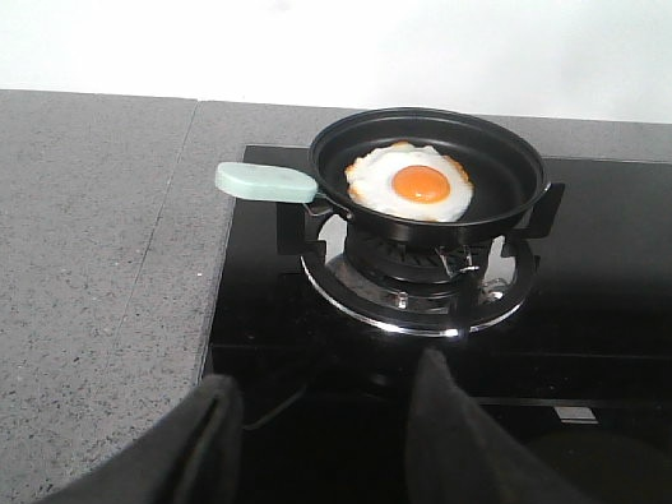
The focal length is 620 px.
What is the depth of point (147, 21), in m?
0.637
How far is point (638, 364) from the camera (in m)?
0.415
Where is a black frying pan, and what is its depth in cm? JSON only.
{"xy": [503, 165], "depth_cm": 46.5}
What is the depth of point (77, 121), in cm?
63.6
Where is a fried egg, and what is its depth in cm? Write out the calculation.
Position in the image: (406, 181)
Opposite edges: (345, 170), (471, 190)
Size in pixels = sqrt((471 - 345)^2 + (190 - 170)^2) = 128 px
Physical size ≈ 9.1 cm
Depth = focal length * physical size / size in pixels = 620 * 9.1 / 128 = 44.1 cm
